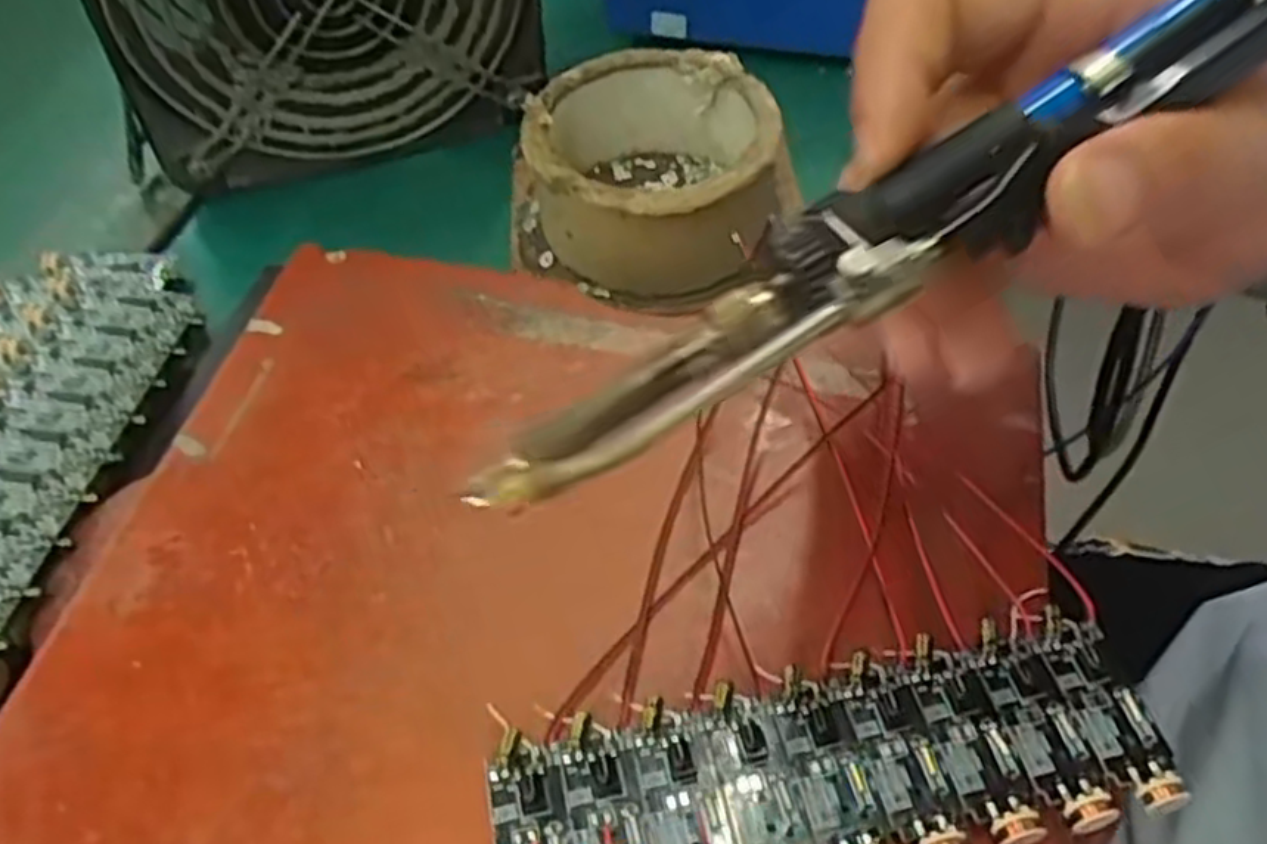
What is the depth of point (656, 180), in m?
0.332
